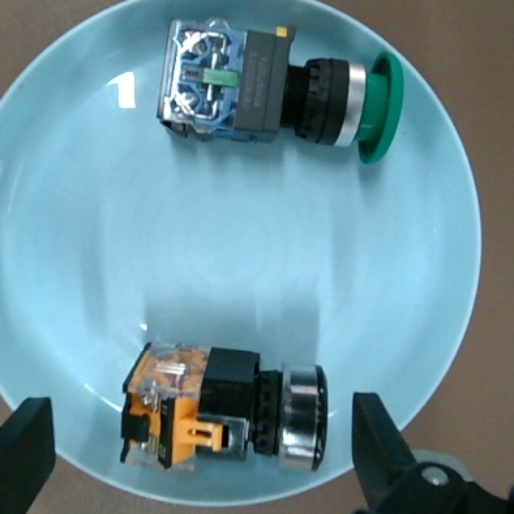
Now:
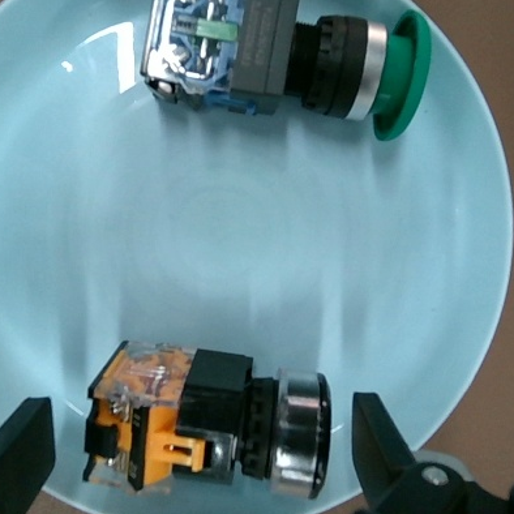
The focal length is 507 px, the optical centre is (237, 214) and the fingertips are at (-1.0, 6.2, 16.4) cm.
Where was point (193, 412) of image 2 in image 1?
[211, 401]
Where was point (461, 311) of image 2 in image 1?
[439, 306]
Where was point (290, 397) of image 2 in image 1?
[292, 386]
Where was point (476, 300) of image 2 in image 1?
[452, 297]
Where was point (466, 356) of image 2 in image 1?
[444, 344]
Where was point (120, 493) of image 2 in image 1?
[152, 471]
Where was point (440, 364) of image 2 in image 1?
[422, 352]
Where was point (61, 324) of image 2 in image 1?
[93, 328]
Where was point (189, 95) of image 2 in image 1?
[199, 134]
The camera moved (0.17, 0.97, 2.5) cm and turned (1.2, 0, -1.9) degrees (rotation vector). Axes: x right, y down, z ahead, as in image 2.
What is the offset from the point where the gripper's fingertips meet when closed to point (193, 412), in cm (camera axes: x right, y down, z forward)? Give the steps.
Same point in image 1: (211, 401)
Lens distortion: small, but the point shifts too little to triangulate reliably
Depth by eye ≈ 14.0 cm
Right of the camera = (x − centre x) × depth ÷ focal length = (193 − 237) × 14.0 ÷ 507 = -1.2 cm
Down from the camera = (y − centre y) × depth ÷ focal length = (412 − 214) × 14.0 ÷ 507 = 5.5 cm
Offset = (right, down, depth) − fingertips = (-1.2, 5.5, 14.0) − (-1.0, 6.2, 16.4) = (-0.2, -0.7, -2.4) cm
Between the fingers? yes
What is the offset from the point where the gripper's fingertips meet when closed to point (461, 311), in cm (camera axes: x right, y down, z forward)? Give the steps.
Same point in image 1: (439, 306)
Lens distortion: small
With the camera's turn undone = (439, 306) rotated by (-1.2, 0, 1.9) degrees = (436, 324)
Parallax in x = 436 − 461 = -25 px
Pixels from centre = 436 − 237 = 199 px
Depth = (focal length × move right − pixels from centre × move ahead) ÷ parallax = (507 × 0.17 − 199 × 2.5) ÷ (-25) = (86.19 − 497.5) ÷ (-25) = -411.31 ÷ (-25) = 16.5 cm
Right of the camera = (x − centre x) × depth ÷ focal length = (461 − 237) × 16.5 ÷ 507 = 7.3 cm
Down from the camera = (y − centre y) × depth ÷ focal length = (311 − 214) × 16.5 ÷ 507 = 3.2 cm
Offset = (right, down, depth) − fingertips = (7.3, 3.2, 16.5) − (-1.0, 6.2, 16.4) = (8.3, -3.0, 0.1) cm
Between the fingers? no
